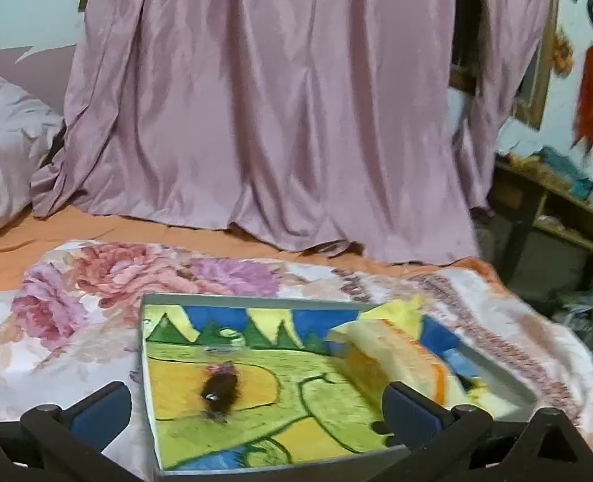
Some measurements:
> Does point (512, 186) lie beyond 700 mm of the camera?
yes
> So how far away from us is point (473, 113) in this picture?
Roughly 125 cm.
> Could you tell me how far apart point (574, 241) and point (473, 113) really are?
I'd say 63 cm.
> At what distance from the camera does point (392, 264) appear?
89 cm from the camera.
